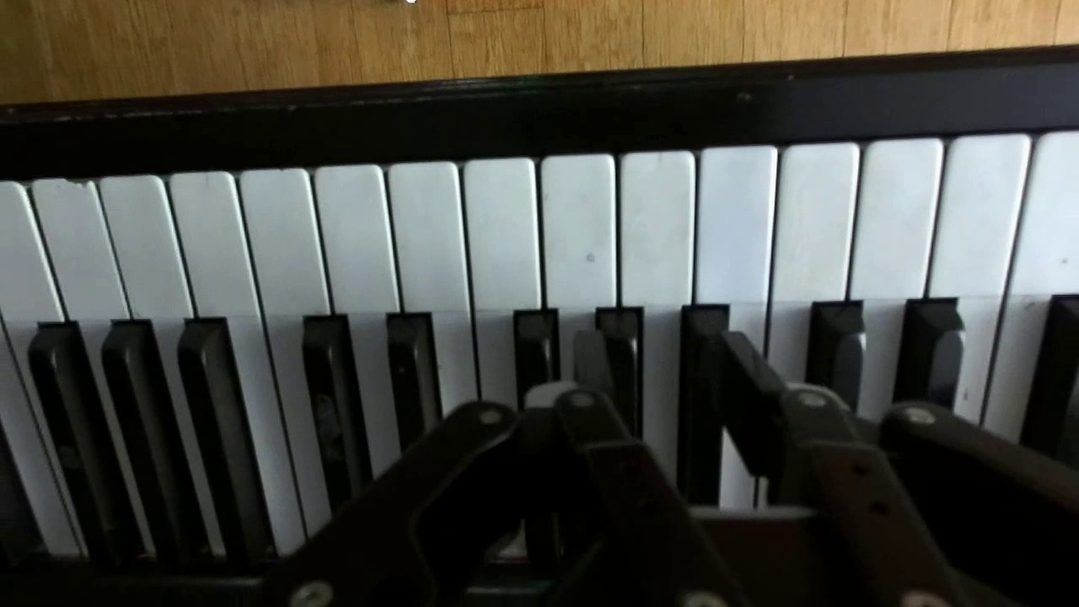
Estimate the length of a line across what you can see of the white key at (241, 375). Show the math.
Real size ≈ 14.2 cm
Edge pixels: (199, 173), (278, 553)
Size in the image = √((278 - 199)² + (553 - 173)²) = 388 px
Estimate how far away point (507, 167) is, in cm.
18.7
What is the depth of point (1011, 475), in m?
0.101
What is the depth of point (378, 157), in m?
0.204
